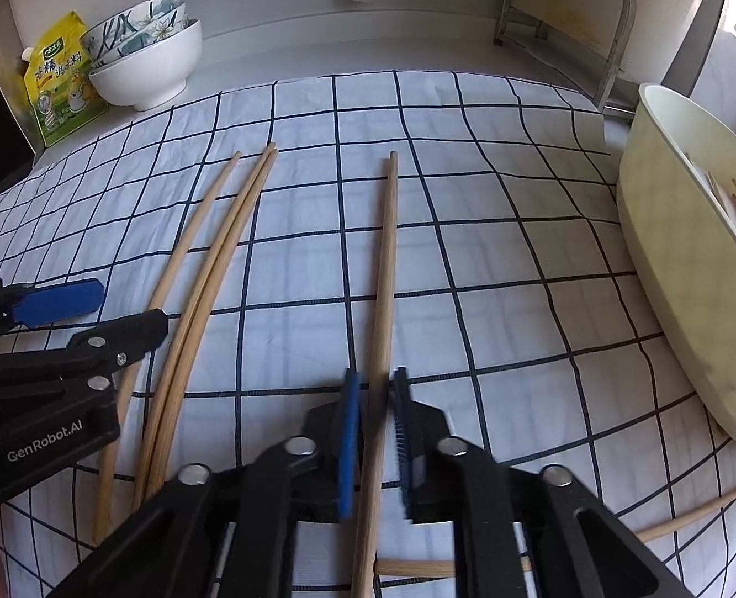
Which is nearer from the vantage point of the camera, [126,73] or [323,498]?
[323,498]

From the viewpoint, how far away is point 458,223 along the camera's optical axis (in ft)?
0.518

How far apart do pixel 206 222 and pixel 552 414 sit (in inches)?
7.15

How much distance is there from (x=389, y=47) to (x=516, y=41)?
160 mm

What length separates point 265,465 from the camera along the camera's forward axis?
68 mm

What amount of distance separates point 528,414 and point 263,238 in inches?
5.46

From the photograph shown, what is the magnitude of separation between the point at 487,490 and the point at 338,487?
0.107 ft

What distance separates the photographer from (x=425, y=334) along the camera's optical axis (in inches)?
5.12

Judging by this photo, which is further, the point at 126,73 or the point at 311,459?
the point at 126,73

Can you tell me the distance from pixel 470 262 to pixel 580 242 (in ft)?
0.219

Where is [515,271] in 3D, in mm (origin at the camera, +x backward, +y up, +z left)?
(-144, 13, -67)

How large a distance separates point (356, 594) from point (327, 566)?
0.57 inches

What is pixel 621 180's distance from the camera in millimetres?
149

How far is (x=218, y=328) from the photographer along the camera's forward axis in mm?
131

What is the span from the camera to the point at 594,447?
4.02 inches

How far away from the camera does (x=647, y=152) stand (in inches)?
4.35

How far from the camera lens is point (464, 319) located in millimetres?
133

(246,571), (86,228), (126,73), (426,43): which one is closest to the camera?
(246,571)

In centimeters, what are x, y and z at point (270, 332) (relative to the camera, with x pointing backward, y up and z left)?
(-13.1, -1.3, 3.9)

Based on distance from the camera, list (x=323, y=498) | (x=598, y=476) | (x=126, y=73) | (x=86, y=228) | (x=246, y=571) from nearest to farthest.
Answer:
1. (x=246, y=571)
2. (x=323, y=498)
3. (x=598, y=476)
4. (x=86, y=228)
5. (x=126, y=73)

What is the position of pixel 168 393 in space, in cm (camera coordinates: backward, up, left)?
(-11.5, -3.8, 8.0)

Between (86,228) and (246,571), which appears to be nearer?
(246,571)

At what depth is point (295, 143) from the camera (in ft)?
0.638
